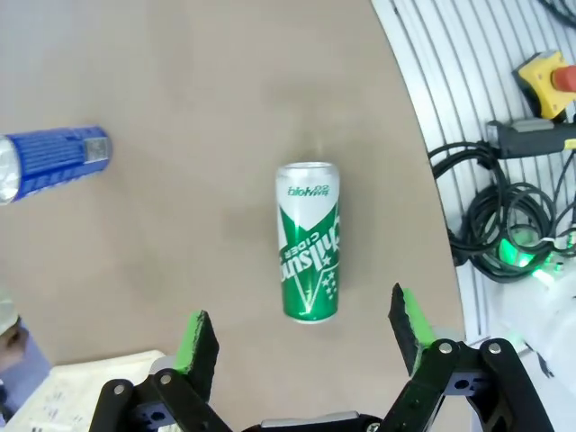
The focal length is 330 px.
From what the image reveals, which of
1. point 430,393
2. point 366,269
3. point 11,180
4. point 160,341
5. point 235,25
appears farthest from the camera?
point 160,341

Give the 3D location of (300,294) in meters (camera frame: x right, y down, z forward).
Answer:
(0.009, 0.060, 0.264)

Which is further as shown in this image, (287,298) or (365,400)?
(365,400)

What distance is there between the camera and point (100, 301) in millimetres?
343

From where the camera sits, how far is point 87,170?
0.26 metres

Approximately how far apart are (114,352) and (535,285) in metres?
0.58

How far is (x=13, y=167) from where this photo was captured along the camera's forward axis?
0.551ft

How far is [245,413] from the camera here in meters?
0.38

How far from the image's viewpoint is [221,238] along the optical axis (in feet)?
1.02

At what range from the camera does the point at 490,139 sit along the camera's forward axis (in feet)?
1.23

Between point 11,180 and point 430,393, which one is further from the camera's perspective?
point 11,180

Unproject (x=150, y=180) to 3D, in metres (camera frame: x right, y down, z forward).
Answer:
(-0.135, -0.040, 0.299)

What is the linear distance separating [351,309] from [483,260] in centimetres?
23.1

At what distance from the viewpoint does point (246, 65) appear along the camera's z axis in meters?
0.27

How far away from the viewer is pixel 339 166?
28.4cm

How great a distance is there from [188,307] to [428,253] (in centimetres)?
25.5

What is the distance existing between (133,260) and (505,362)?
1.112ft
